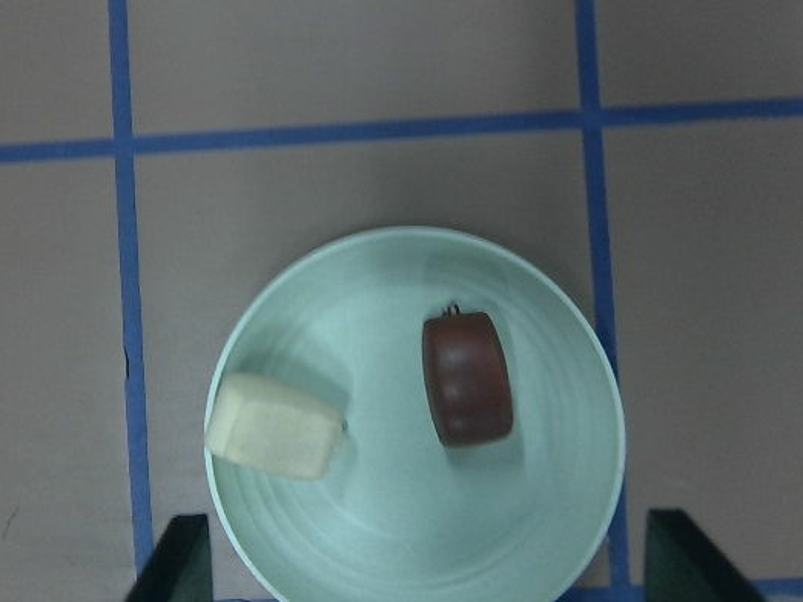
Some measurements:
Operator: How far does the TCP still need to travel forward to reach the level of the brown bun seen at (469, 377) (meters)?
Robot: Approx. 0.161 meters.
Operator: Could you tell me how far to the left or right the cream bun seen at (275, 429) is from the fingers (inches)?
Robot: From here, 2.1 inches left.
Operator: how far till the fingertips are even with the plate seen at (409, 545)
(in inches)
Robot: Roughly 7.6 inches.
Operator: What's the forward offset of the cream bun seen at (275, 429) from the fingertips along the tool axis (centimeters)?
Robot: Approximately 15.9 centimeters.
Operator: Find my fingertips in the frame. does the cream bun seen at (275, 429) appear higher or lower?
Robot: The cream bun seen at (275, 429) is higher in the frame.
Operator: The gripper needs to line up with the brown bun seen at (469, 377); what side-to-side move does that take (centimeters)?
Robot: Should be 3.3 centimeters right.
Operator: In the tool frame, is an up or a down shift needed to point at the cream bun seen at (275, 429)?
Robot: It's down in the gripper's frame.
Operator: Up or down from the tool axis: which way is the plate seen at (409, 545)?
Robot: It's down in the gripper's frame.
